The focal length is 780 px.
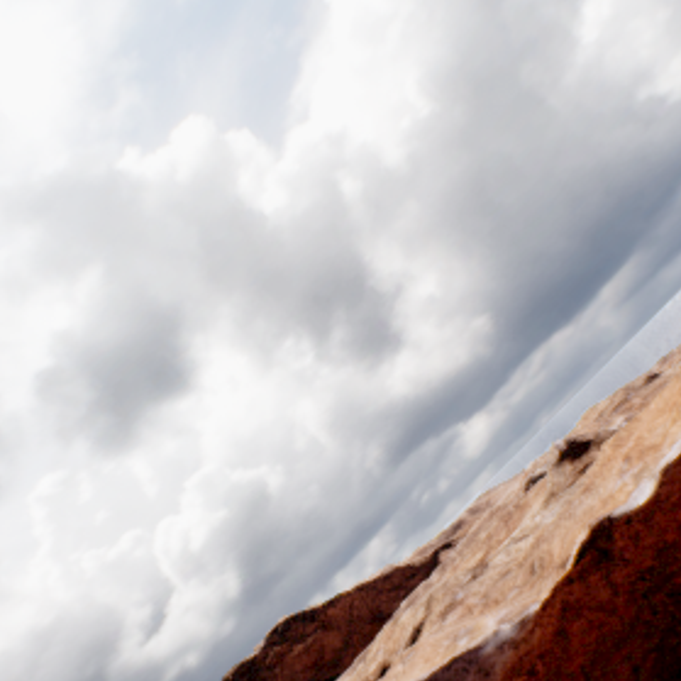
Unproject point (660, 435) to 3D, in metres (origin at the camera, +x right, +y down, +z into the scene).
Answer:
(12.48, 4.02, 30.62)

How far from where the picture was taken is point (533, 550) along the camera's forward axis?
3434cm

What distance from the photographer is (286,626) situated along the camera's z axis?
69129mm

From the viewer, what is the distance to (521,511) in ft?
177

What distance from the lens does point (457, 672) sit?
24.2m

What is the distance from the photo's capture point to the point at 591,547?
2575 centimetres

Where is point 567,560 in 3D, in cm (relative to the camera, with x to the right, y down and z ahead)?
(785, 782, 2642)

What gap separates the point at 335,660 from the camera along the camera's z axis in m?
66.6

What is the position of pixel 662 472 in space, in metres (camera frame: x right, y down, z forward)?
(11.03, 4.77, 26.68)

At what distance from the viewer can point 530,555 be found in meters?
34.1

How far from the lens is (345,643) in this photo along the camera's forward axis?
67.0 metres

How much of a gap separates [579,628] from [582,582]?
153cm

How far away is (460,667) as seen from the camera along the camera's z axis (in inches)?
955
